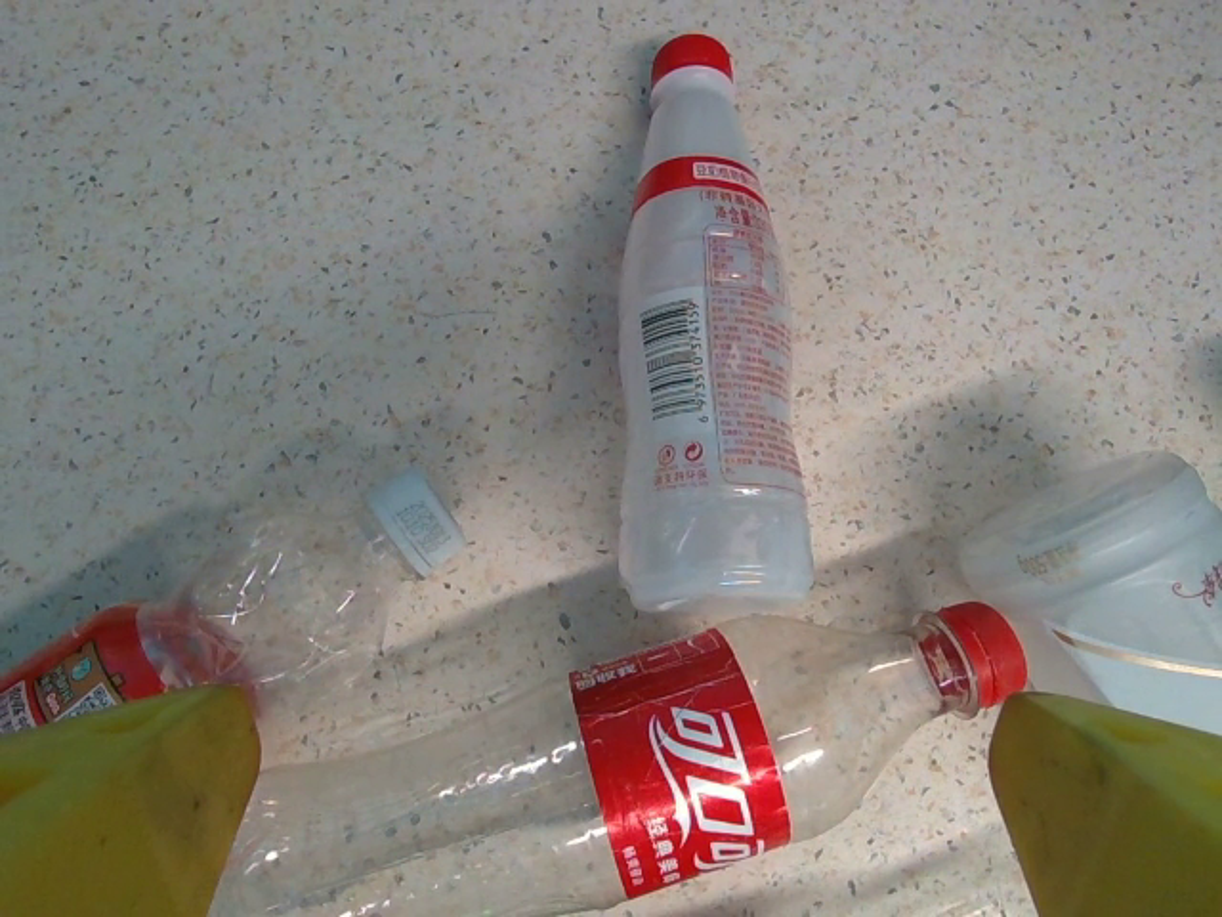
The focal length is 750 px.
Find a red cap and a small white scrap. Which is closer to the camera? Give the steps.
Red cap: pixel (692, 56), depth ≈ 26.4 cm
Small white scrap: pixel (417, 522), depth ≈ 21.6 cm
Depths: 21.6 < 26.4
Closer to the camera: small white scrap
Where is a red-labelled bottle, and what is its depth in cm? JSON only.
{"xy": [669, 767], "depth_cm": 18.2}
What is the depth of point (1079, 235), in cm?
28.5
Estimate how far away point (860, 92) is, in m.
0.296
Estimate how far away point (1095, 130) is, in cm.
29.5
